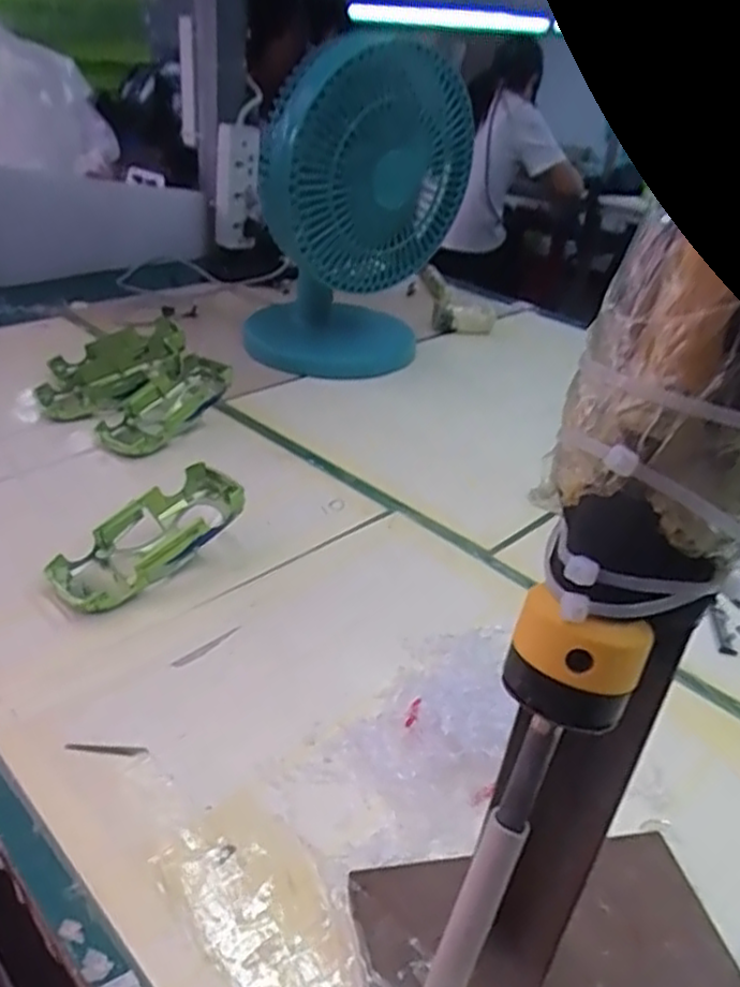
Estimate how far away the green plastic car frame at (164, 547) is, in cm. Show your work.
Endpoints: (62, 602), (233, 479)
Actual size ≈ 14.1 cm
Size in the image = √((233 - 62)² + (602 - 479)²) = 211 px
Focal length ≈ 740 px
Distance from the camera = focal length × actual size / size in the image = 740 × 14.1 / 211 = 49.5 cm
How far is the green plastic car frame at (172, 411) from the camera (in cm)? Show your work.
Endpoints: (113, 452), (218, 362)
Actual size ≈ 12.6 cm
Size in the image = √((218 - 113)² + (452 - 362)²) = 138 px
Distance from the camera = focal length × actual size / size in the image = 740 × 12.6 / 138 = 67.6 cm
